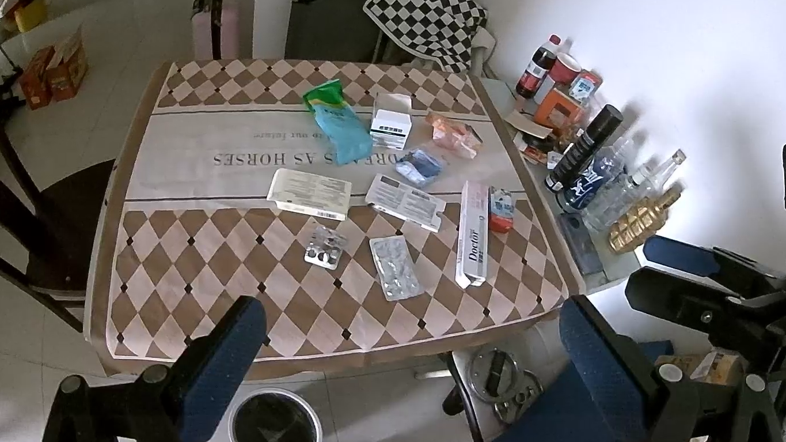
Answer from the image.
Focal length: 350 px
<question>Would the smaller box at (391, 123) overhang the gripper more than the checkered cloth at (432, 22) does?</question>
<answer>no</answer>
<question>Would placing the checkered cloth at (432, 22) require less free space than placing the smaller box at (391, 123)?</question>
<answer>no</answer>
